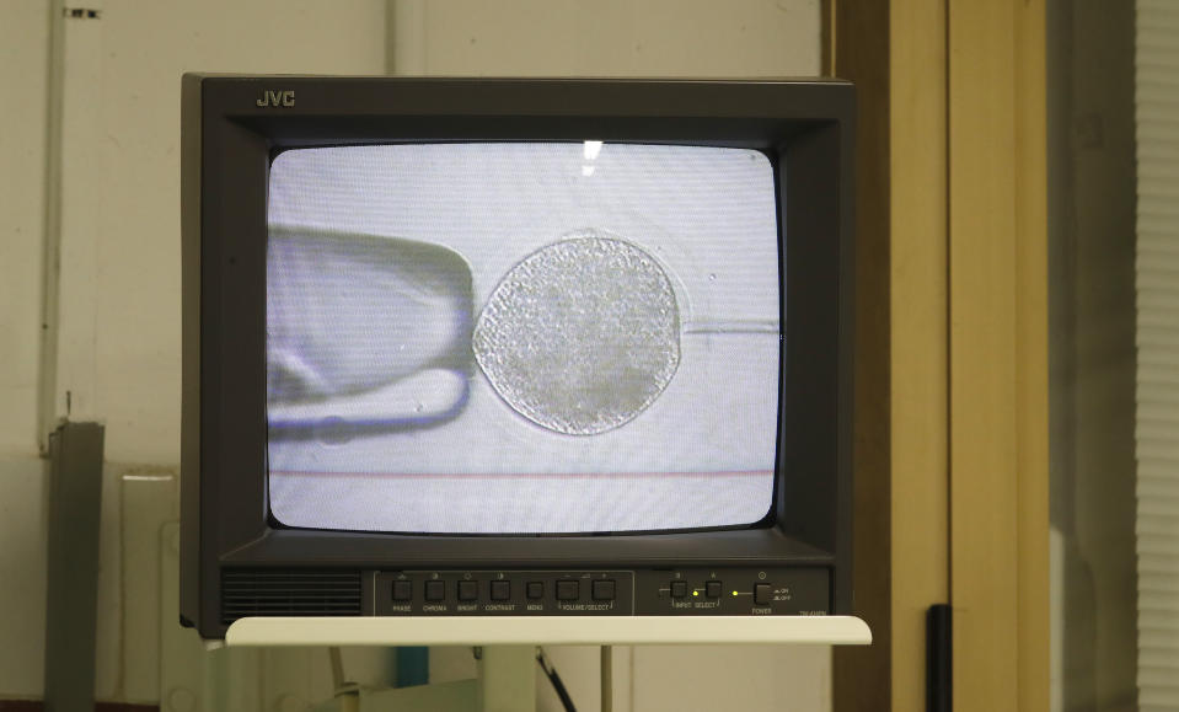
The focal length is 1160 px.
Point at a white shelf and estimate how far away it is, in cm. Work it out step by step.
Position in the image: (559, 631)
Opposite edges: (225, 636), (869, 631)
Apparent span = sqrt((869 - 225)^2 + (636 - 631)^2) = 644 px
Actual span ≈ 22.8 cm
Distance from the camera = focal length * actual span / apparent span = 1160 * 22.8 / 644 = 41.1 cm
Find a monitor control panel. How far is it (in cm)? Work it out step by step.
Position in the image: (600, 593)
Opposite edges: (371, 593), (829, 589)
Apparent span = sqrt((829 - 371)^2 + (593 - 589)^2) = 458 px
Actual span ≈ 16.8 cm
Distance from the camera = focal length * actual span / apparent span = 1160 * 16.8 / 458 = 42.6 cm
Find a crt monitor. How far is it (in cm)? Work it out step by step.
Position in the image: (516, 346)
Opposite edges: (187, 356), (846, 341)
Apparent span = sqrt((846 - 187)^2 + (356 - 341)^2) = 659 px
Actual span ≈ 24.9 cm
Distance from the camera = focal length * actual span / apparent span = 1160 * 24.9 / 659 = 43.8 cm
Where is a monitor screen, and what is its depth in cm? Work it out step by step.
Position in the image: (520, 336)
Opposite edges: (269, 340), (778, 336)
Apparent span = sqrt((778 - 269)^2 + (340 - 336)^2) = 509 px
Actual span ≈ 19.3 cm
Distance from the camera = focal length * actual span / apparent span = 1160 * 19.3 / 509 = 44.0 cm
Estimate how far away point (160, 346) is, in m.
0.613
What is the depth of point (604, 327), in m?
0.438
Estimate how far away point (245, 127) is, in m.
0.430
